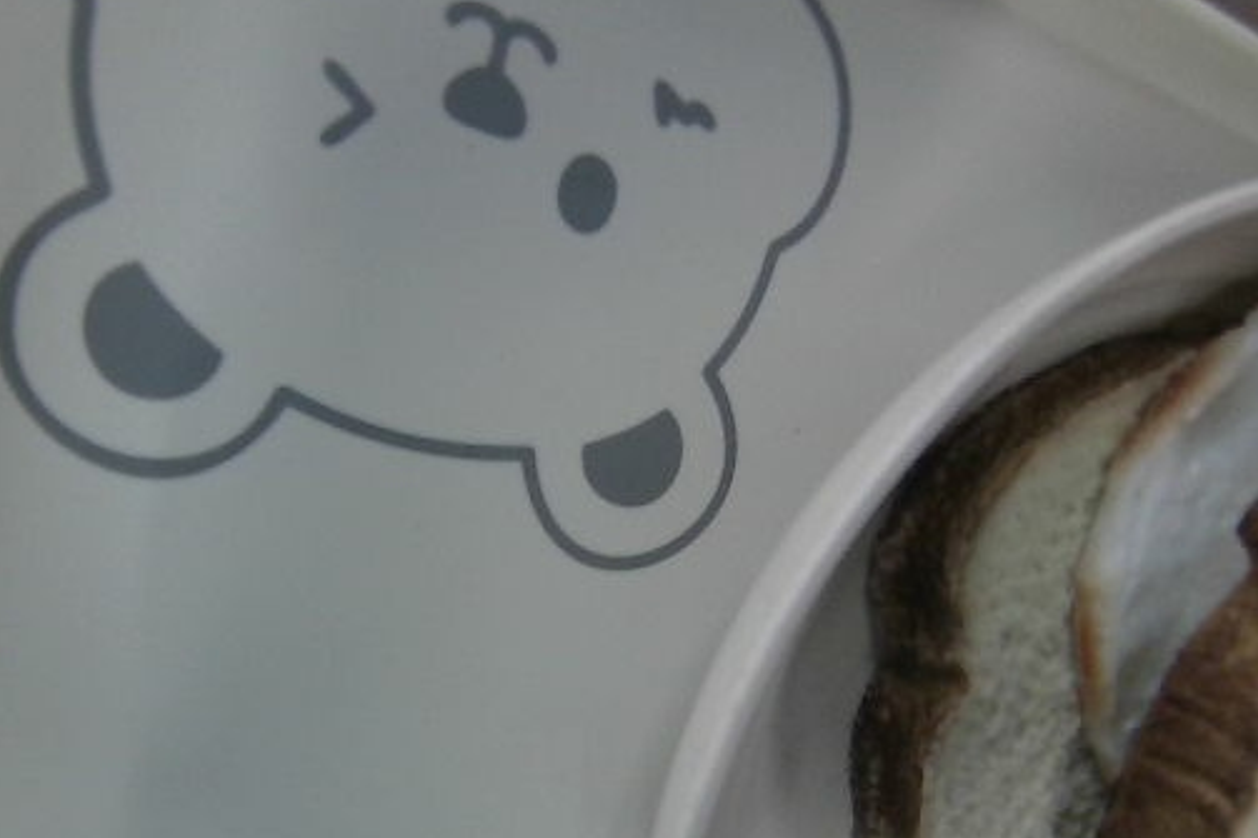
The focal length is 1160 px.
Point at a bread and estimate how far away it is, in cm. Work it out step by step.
Location: (976, 791)
Edge pixels: (863, 701), (1080, 738)
Span in pixels = √((1080 − 863)² + (738 − 701)²) = 220 px
Actual span ≈ 3.1 cm
Distance = focal length × actual span / span in pixels = 1160 × 3.1 / 220 = 16.3 cm
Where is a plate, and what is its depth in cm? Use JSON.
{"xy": [754, 819], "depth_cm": 17.1}
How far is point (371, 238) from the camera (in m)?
0.152
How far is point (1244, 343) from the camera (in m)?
0.153
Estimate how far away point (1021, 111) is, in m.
0.191
